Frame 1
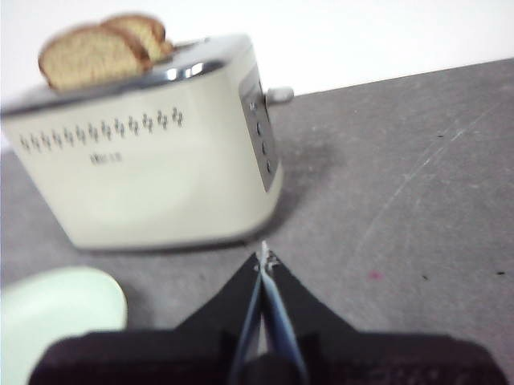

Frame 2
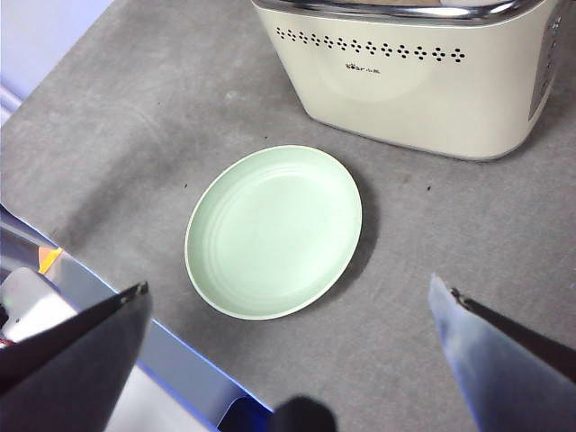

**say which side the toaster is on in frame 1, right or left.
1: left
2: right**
1

